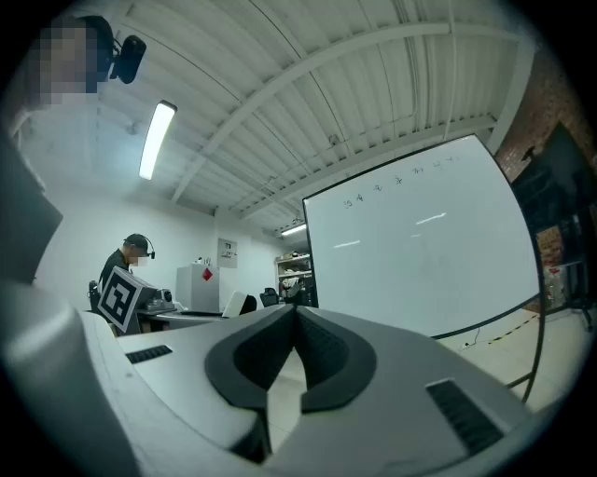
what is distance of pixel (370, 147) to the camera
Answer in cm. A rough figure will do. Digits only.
183

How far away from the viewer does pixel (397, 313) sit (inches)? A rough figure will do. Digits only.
20

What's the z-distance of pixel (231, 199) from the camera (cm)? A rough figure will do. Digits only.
266

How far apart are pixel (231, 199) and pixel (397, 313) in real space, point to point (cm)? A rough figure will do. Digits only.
302

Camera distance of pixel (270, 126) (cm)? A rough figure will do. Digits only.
142

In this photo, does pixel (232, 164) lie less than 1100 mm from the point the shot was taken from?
No.

